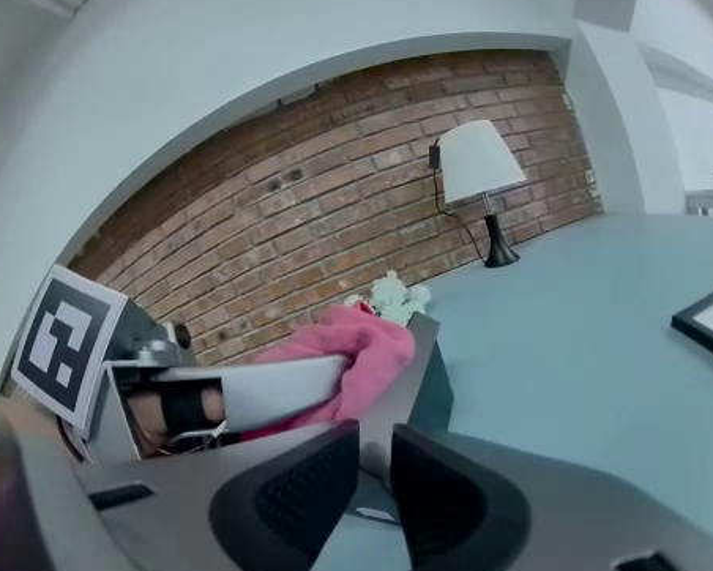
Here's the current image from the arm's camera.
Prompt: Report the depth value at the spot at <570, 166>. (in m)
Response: ~0.615 metres

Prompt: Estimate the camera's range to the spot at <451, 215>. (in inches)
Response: ~26.3 inches

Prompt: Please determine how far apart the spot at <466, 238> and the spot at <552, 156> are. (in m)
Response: ~0.466 metres

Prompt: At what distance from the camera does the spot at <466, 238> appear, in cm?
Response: ~68.0 centimetres

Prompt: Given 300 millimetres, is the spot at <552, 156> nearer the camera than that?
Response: no

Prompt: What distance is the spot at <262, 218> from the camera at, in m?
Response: ~0.681 metres

